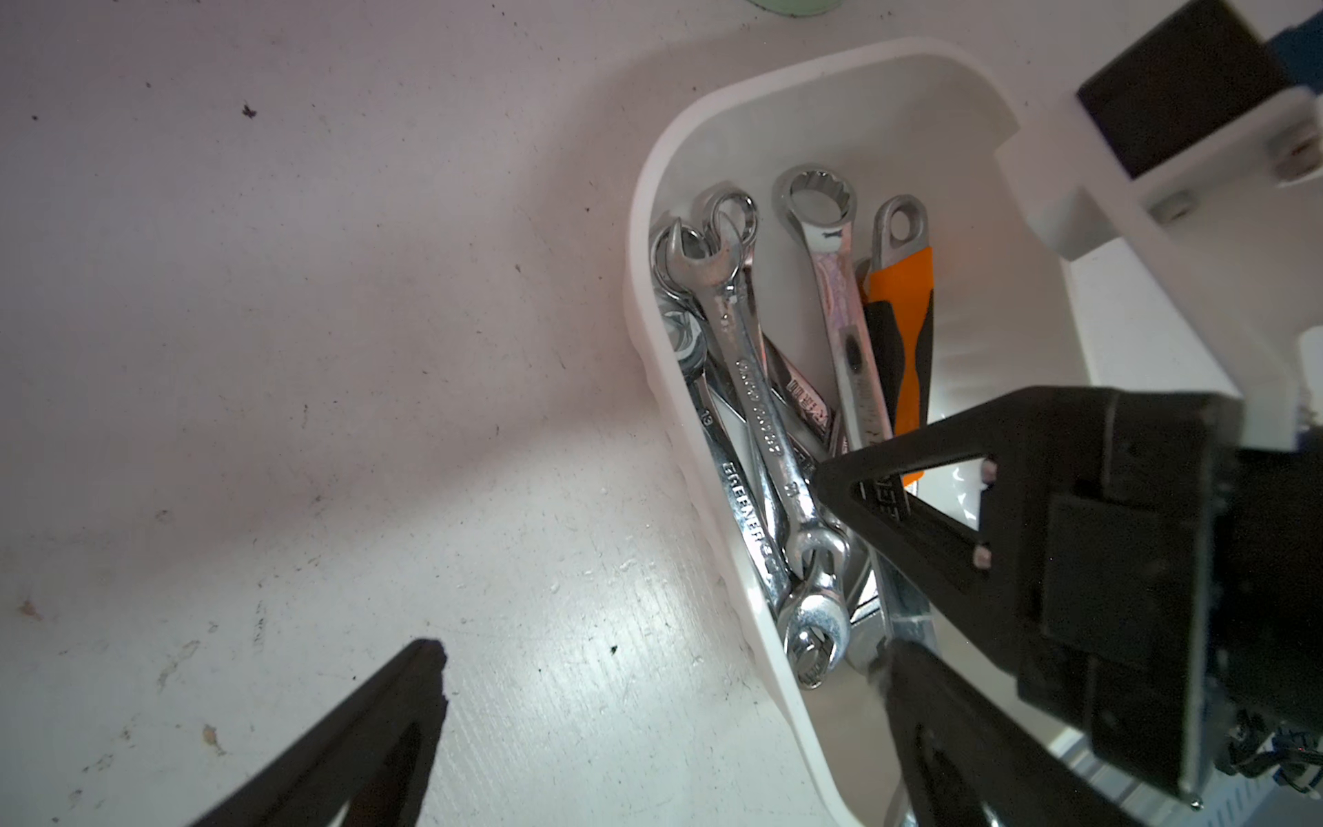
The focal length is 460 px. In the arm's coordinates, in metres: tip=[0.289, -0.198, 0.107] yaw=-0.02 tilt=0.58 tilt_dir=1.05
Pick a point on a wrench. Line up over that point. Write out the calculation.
Wrench: at (815, 544)
Where the gripper would land: (591, 549)
Gap right in the picture ≈ 0.095 m
Gap up in the picture ≈ -0.002 m
Picture right, in the arm's axes = (cos(yaw), sin(yaw)) = (cos(-0.02), sin(-0.02)) = (1.000, -0.020)
Picture up, in the arm's axes = (-sin(yaw), cos(yaw)) = (0.020, 1.000)
Move = gap right · picture right + gap up · picture up = 0.095 · (1.000, -0.020) + (-0.002) · (0.020, 1.000) = (0.095, -0.004) m
Target = tip + move = (0.289, -0.198) + (0.095, -0.004) = (0.384, -0.202) m
Distance to move = √(0.095² + (-0.004)²) = 0.095 m
Lined up already (within 0.02 m)? 0.095 ≥ 0.02, so no
